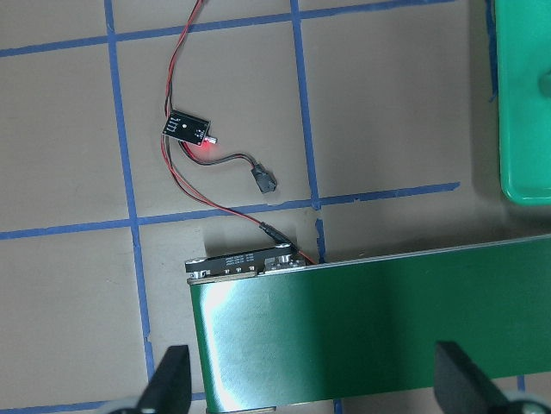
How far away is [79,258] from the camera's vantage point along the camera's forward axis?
1.727 feet

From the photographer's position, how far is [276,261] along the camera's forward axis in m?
0.47

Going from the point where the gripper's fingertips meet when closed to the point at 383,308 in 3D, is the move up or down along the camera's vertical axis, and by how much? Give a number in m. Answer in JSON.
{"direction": "down", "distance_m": 0.054}

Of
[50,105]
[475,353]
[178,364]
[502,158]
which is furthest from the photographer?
[50,105]

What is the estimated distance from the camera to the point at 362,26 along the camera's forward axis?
0.51 metres

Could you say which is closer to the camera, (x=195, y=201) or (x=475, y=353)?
(x=475, y=353)

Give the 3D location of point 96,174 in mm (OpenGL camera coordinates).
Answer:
(-237, 44, -523)

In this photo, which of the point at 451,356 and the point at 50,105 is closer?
the point at 451,356

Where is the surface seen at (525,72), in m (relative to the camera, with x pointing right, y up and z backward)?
(0.314, 0.172, -0.504)

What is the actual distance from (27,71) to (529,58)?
0.65 meters

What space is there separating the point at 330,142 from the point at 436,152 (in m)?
0.14

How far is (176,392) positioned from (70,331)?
0.48 meters

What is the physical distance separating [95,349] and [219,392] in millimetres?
196

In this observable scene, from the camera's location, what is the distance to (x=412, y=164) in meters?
0.51

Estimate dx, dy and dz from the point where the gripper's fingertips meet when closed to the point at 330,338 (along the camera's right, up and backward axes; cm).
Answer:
(4.6, -8.8, -28.6)

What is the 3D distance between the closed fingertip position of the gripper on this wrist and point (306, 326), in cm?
29.7

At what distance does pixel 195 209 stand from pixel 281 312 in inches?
6.97

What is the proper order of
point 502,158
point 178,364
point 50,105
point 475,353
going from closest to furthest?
point 178,364 → point 475,353 → point 502,158 → point 50,105

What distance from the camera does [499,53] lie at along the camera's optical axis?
48.3 cm

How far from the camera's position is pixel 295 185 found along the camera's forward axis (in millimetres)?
516

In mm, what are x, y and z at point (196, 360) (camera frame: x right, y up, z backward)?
(-107, -199, -526)

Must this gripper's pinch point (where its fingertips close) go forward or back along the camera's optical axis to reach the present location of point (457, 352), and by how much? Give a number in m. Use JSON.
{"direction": "back", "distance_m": 0.027}

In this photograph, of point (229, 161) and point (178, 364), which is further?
point (229, 161)

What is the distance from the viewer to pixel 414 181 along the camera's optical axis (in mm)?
513

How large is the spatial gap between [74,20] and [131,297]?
1.210ft

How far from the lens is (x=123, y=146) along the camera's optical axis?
0.52 metres

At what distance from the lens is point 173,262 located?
0.52 meters
